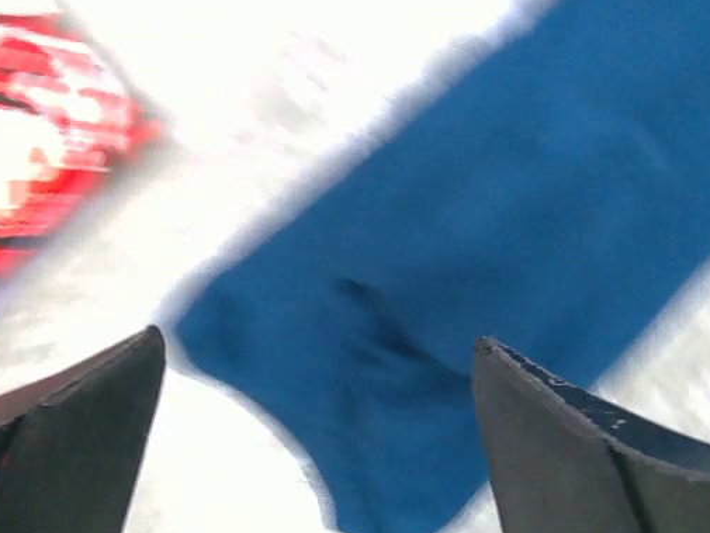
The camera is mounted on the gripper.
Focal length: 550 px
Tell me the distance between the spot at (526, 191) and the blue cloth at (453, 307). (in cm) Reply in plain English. The distance of the spot at (526, 191) from the blue cloth at (453, 307) is about 7.8 cm.
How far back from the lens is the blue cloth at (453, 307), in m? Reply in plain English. The estimated depth of the blue cloth at (453, 307) from the camera is 0.303 m.
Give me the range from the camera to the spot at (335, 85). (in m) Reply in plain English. From where the picture was taken, the spot at (335, 85) is about 0.334 m away.
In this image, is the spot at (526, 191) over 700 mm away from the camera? no
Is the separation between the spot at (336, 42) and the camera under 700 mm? yes
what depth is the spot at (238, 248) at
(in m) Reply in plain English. From the viewpoint of this photo, the spot at (238, 248) is 0.331 m away.
